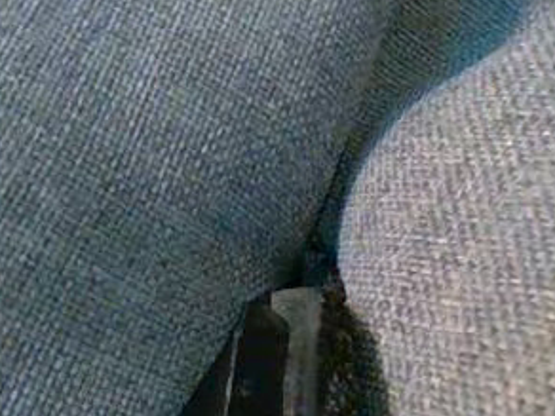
Question: Camera distance of the spot at pixel (322, 141) in millimeters?
Answer: approximately 100 millimetres

Question: Camera distance of the spot at pixel (341, 234) in millimeters?
Answer: approximately 94 millimetres

Question: Camera distance of the spot at pixel (329, 232) in millimeters?
Answer: approximately 98 millimetres

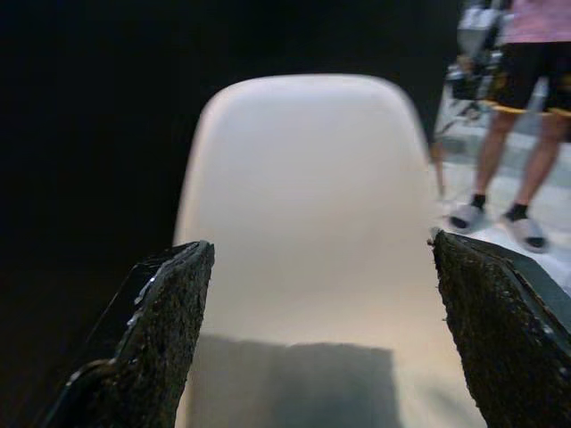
Question: Camera distance of the spot at pixel (489, 259) in millimeters?
Answer: approximately 78 millimetres

Question: Camera distance of the spot at pixel (556, 142) in millimeters?
Answer: approximately 1344 millimetres

Question: Camera distance of the spot at pixel (401, 373) in millimeters?
Answer: approximately 485 millimetres

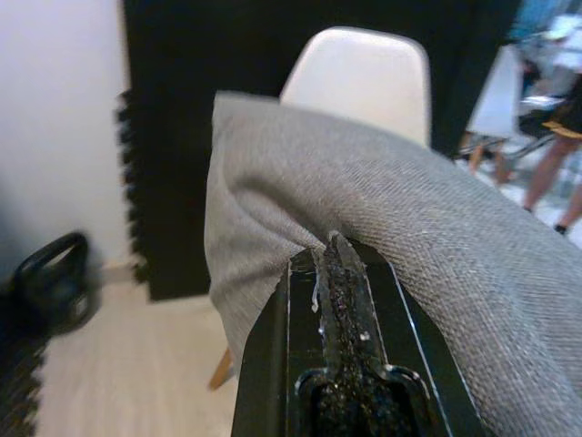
Question: Camera distance of the spot at pixel (366, 264) in millimeters?
Answer: approximately 80 millimetres

Question: Camera distance of the spot at pixel (184, 383) in millimeters?
Answer: approximately 898 millimetres

Question: Camera distance of the spot at pixel (560, 267) in millimeters?
Answer: approximately 95 millimetres

